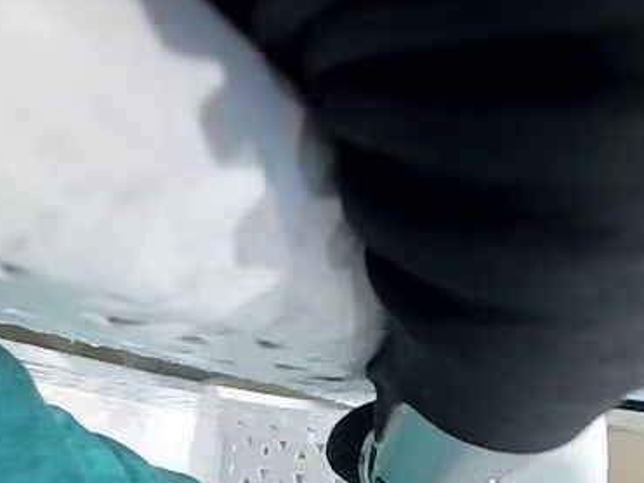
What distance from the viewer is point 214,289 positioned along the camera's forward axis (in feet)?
0.238

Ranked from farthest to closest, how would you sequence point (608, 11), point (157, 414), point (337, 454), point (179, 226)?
1. point (157, 414)
2. point (337, 454)
3. point (179, 226)
4. point (608, 11)

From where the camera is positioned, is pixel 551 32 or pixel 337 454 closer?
pixel 551 32

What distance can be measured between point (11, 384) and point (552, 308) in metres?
0.097

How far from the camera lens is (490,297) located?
64 mm

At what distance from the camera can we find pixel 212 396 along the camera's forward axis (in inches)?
9.47

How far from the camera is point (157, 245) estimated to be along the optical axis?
6.4cm

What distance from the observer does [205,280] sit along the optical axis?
7.1 centimetres

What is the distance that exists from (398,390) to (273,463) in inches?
5.79

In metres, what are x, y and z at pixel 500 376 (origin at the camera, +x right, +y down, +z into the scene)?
(0.025, 0.019, 0.075)

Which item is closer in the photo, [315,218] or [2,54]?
[2,54]

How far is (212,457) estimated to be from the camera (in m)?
0.234

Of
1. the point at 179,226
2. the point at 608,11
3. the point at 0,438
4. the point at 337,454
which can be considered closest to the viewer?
the point at 608,11

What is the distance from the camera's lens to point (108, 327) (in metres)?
0.083

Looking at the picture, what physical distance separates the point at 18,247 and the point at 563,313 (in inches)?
2.50

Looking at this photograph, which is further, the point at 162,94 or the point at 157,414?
the point at 157,414

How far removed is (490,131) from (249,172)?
2.7 cm

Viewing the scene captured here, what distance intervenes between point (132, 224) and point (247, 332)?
0.100 feet

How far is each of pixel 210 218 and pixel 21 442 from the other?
71mm

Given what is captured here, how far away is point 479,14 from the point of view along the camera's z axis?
0.047 m

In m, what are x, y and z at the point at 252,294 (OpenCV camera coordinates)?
(-0.010, 0.008, 0.076)

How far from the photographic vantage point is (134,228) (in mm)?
61

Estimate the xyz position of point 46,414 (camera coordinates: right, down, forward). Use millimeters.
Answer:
(-59, 36, 103)
